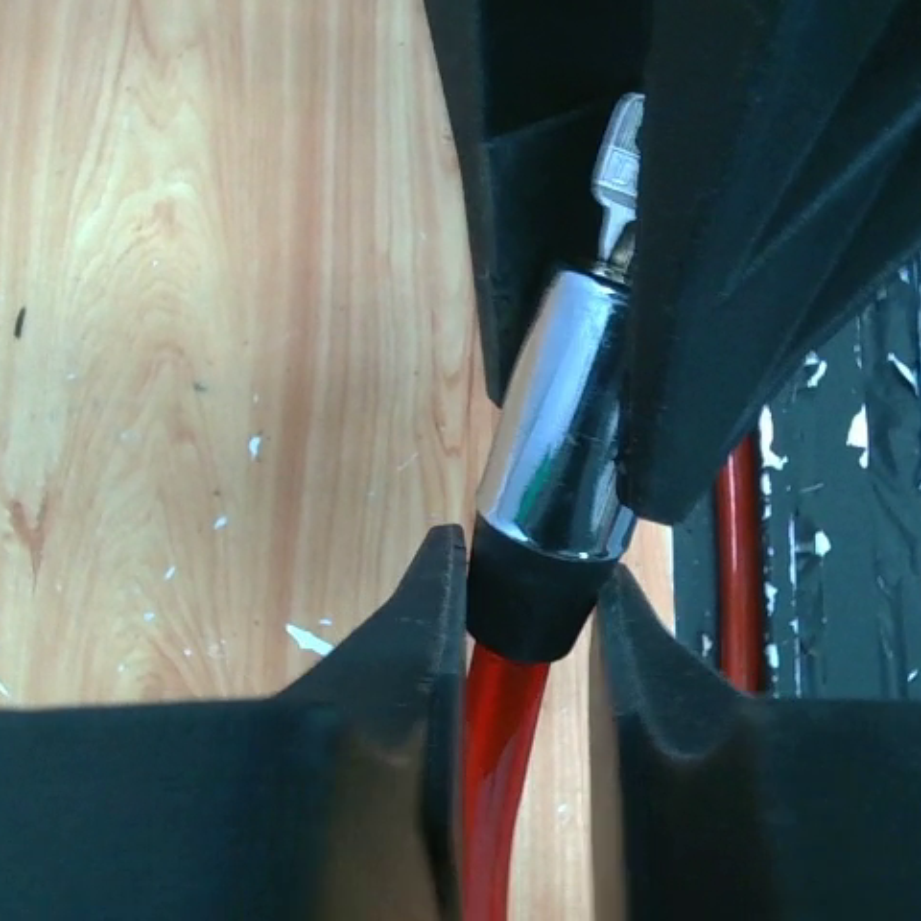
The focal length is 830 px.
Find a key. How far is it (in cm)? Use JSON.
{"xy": [616, 154], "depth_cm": 11.0}
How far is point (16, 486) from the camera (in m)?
0.252
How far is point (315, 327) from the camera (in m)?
0.275
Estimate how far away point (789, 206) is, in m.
0.096
